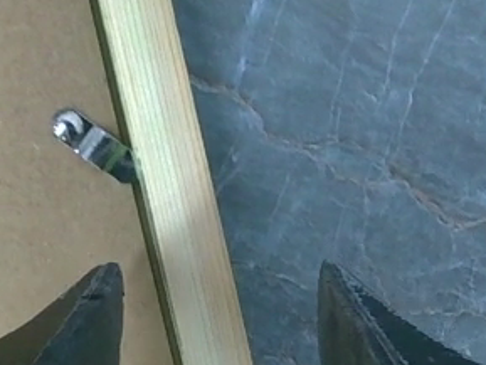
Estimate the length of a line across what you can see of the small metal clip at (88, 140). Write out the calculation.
Actual size ≈ 2.2 cm
Edges: (54, 117), (135, 172)
Size in the image = √((135 - 54)² + (172 - 117)²) = 98 px
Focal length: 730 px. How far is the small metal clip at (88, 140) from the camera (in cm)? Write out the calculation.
Depth = focal length · actual size / size in the image = 730 · 2.2 / 98 = 16.4 cm
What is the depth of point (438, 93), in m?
0.185
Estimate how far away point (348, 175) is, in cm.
18.3
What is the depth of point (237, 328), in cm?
16.1
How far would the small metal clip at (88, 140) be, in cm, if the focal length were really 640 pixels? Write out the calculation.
Depth = focal length · actual size / size in the image = 640 · 2.2 / 98 = 14.4 cm
